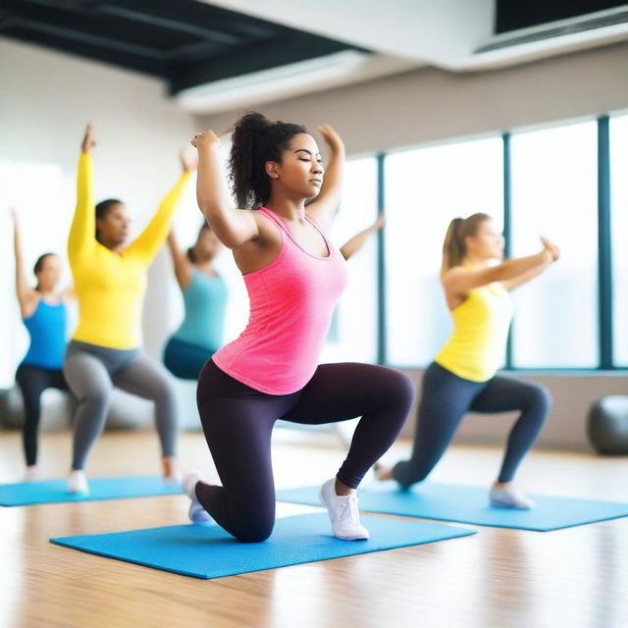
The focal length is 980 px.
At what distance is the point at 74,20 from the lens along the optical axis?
7.01m

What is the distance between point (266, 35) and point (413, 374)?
2716 mm

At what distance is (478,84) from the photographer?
6.69 m

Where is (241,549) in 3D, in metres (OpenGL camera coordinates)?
(-0.20, -0.66, -2.72)

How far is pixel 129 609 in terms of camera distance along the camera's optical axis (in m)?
2.12

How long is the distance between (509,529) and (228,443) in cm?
105

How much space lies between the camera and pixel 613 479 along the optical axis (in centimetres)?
467

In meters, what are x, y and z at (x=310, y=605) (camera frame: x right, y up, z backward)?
(-0.01, -0.64, -2.15)

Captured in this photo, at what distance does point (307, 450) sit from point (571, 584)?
13.3ft

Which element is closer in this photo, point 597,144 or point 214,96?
point 597,144

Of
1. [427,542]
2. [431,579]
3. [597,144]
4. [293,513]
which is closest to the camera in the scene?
[431,579]

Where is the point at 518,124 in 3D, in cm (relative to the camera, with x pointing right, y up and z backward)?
(137, 127, -652)

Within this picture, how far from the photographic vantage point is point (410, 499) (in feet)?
12.6

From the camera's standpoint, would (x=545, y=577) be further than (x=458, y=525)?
No

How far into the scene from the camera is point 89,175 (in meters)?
3.88

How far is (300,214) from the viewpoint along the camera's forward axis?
9.30 feet

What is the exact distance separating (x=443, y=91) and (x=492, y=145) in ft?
1.70

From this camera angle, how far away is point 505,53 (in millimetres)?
6172

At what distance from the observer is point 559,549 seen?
9.32ft

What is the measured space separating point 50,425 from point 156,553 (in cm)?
503

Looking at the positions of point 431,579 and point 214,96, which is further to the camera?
point 214,96

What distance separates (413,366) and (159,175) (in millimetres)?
2720

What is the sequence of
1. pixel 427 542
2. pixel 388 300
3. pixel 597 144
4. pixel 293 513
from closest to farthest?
pixel 427 542 → pixel 293 513 → pixel 597 144 → pixel 388 300
